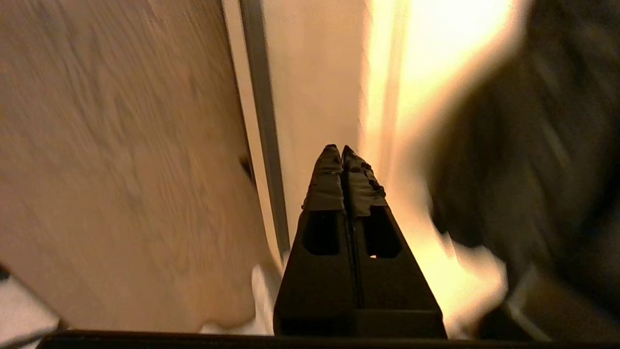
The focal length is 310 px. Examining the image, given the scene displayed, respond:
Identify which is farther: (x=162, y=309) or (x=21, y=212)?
(x=162, y=309)

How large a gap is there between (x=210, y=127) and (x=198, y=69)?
0.345 ft

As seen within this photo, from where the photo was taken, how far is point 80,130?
472 mm

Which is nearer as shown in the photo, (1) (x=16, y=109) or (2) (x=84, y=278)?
(1) (x=16, y=109)

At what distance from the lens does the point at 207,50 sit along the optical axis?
497mm

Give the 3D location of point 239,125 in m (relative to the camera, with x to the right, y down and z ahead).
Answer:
(-0.138, -0.095, 0.591)

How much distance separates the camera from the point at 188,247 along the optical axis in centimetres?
68.7

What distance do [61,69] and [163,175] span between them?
0.222 meters

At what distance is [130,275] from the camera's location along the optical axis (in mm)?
648

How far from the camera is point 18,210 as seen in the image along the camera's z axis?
48.7 cm

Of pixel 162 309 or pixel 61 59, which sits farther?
pixel 162 309

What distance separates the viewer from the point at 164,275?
69.3 cm

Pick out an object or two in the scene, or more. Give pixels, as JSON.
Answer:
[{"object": "umbrella", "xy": [533, 146]}]

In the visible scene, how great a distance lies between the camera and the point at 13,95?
1.361 ft

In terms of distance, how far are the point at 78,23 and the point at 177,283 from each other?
1.819 ft

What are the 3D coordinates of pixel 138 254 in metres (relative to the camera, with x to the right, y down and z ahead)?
(-0.355, 0.163, 0.634)

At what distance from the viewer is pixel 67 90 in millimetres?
439

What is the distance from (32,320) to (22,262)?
145mm
